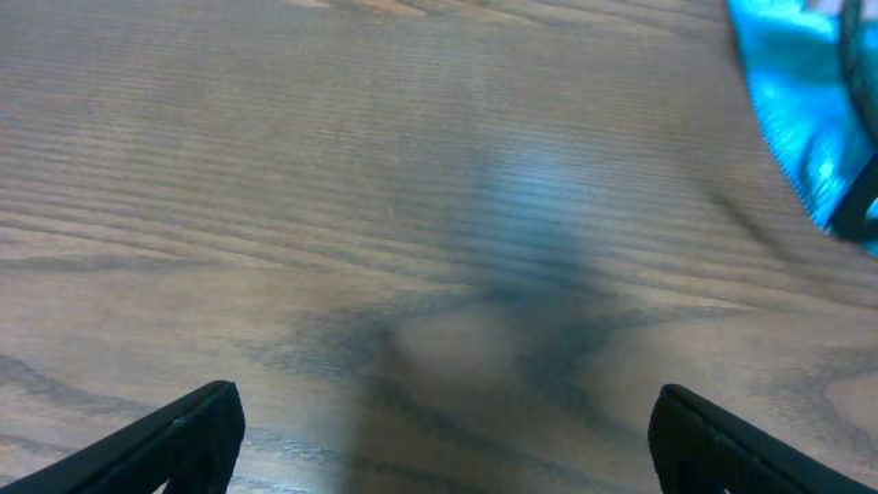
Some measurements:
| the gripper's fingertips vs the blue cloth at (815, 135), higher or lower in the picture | lower |
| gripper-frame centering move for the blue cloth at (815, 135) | 0.202m right / 0.022m up |
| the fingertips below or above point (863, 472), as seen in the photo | above |
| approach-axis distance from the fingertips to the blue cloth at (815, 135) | 0.170m |
